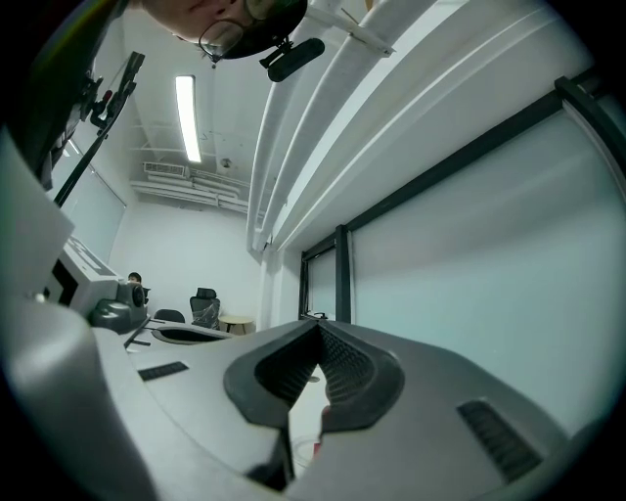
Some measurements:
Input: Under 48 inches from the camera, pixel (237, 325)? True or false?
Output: False
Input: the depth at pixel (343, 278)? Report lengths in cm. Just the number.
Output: 114.3
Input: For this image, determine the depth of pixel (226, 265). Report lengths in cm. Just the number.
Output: 255.7
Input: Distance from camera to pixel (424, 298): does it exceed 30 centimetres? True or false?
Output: True
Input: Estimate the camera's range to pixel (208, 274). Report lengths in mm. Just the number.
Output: 2369
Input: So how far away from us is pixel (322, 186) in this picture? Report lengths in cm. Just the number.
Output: 114.5
